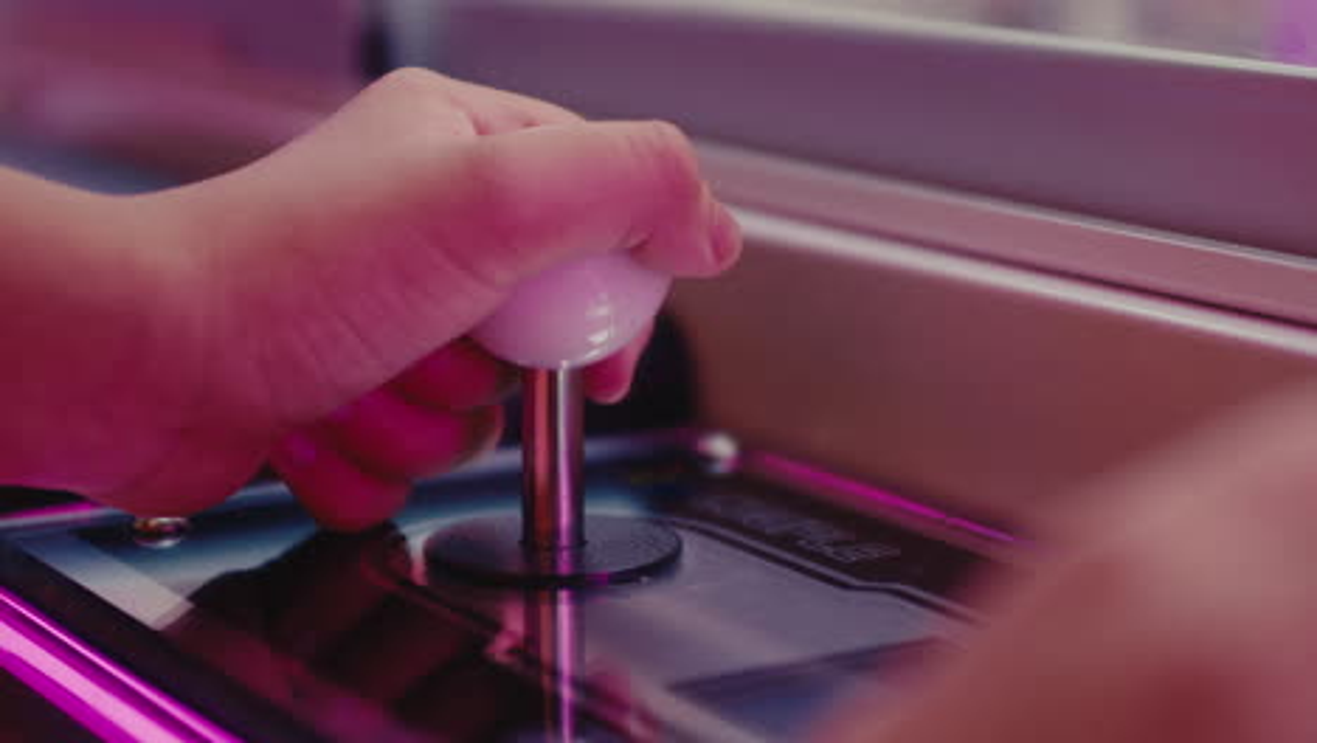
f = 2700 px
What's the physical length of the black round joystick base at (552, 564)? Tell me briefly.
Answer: Estimated 4.2 cm.
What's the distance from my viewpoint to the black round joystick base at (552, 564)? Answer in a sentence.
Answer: It's roughly 44.1 cm from the lens.
